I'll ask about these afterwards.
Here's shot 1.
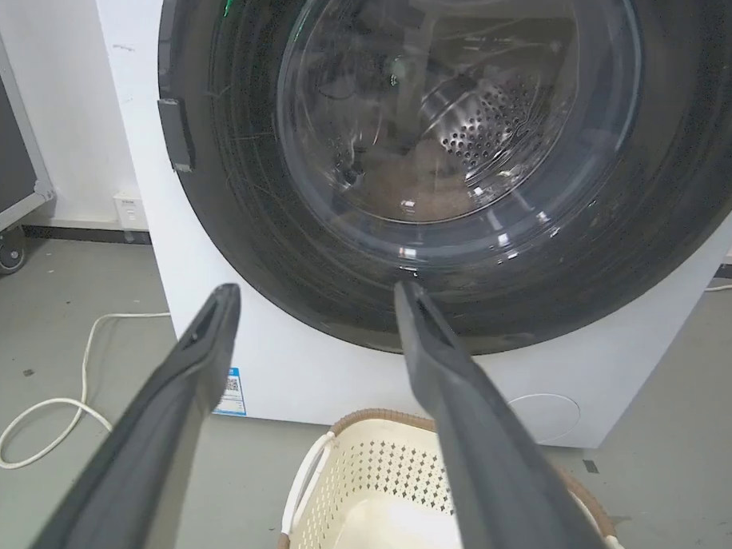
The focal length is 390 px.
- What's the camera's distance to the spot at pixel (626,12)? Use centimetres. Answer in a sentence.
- The spot at pixel (626,12) sits about 31.3 cm away.
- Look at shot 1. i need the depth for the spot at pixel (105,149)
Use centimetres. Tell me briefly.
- Roughly 92.5 cm from the viewpoint.
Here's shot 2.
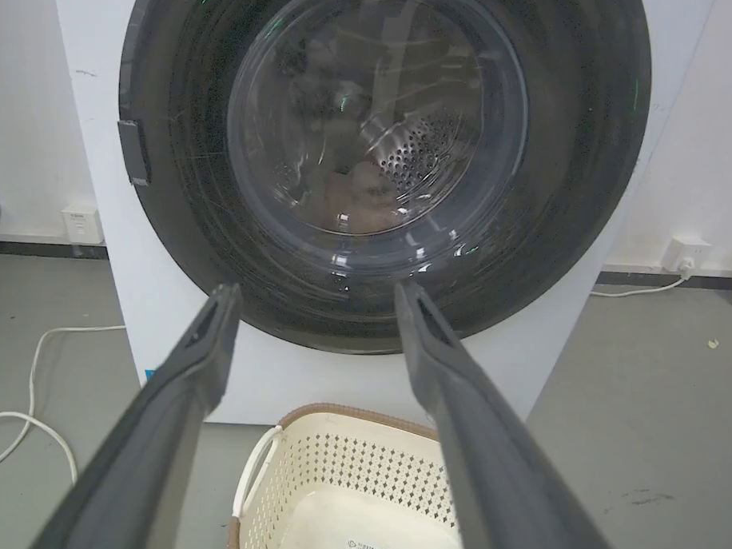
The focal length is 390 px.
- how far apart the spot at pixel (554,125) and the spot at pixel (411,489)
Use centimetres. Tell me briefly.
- About 48.6 cm, straight-line.
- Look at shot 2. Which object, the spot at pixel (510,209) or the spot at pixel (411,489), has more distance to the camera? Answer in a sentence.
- It would be the spot at pixel (411,489).
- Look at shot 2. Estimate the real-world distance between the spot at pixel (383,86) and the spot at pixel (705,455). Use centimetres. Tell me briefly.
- Roughly 83.8 cm.
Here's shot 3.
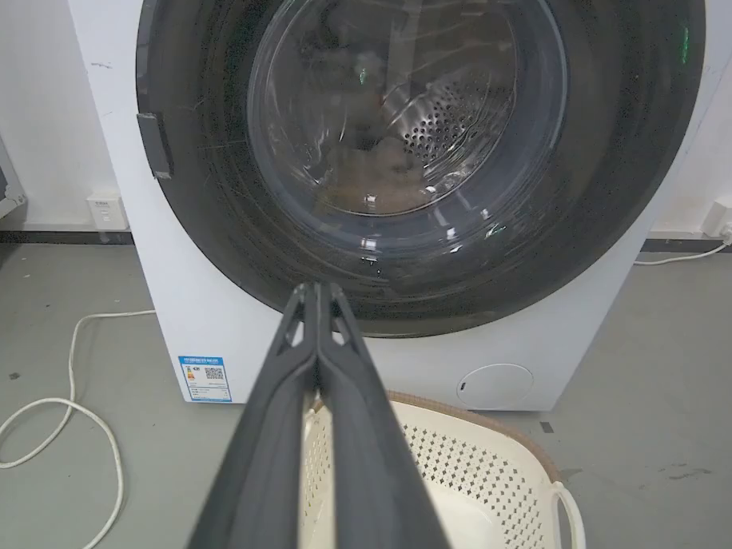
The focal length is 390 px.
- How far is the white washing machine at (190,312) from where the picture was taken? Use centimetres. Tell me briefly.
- About 51.3 cm.
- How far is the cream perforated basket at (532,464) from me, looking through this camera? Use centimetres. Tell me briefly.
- 47.7 cm.
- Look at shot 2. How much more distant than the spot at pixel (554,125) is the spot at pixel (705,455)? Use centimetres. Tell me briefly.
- 33.2 cm farther.
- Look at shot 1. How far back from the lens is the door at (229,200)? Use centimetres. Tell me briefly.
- Roughly 36.4 cm from the viewpoint.
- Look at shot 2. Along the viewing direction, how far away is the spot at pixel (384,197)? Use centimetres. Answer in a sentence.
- It's about 48.1 cm away.
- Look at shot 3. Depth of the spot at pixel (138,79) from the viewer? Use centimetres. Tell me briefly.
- About 32.3 cm.
